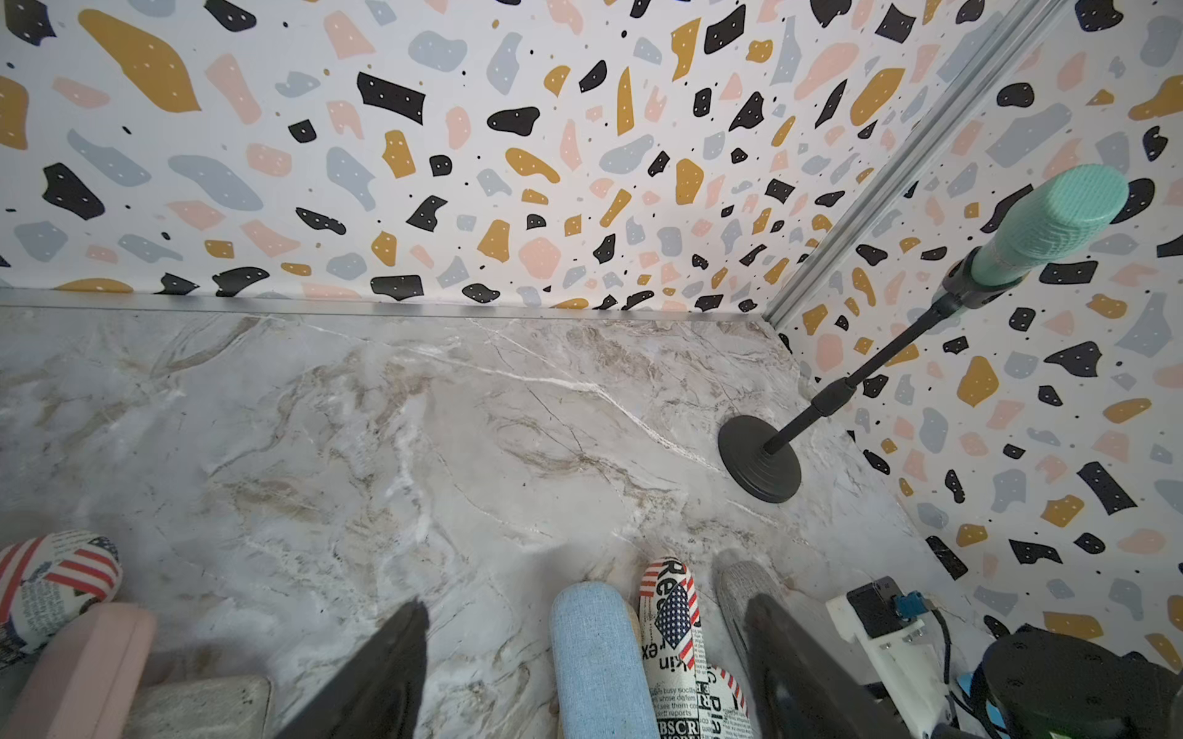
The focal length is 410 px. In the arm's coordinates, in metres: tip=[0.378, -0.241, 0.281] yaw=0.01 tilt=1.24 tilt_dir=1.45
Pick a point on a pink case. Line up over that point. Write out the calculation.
Pink case: pixel (96, 635)
Where the gripper would land: (449, 734)
Offset right in the picture ≈ -0.185 m
Offset up in the picture ≈ 0.027 m
Picture right, in the arm's axes = (cos(yaw), sin(yaw)) = (cos(0.01), sin(0.01)) = (1.000, 0.010)
Picture up, in the arm's axes = (-sin(yaw), cos(yaw)) = (-0.010, 1.000)
Move = offset right × picture right + offset up × picture up = -0.185 × (1.000, 0.010) + 0.027 × (-0.010, 1.000) = (-0.185, 0.025) m
Target = tip + move = (0.378, -0.241) + (-0.185, 0.025) = (0.193, -0.216) m
Length of the move = √((-0.185)² + 0.025²) = 0.187 m
Lined up already (within 0.02 m)? 0.187 ≥ 0.02, so no
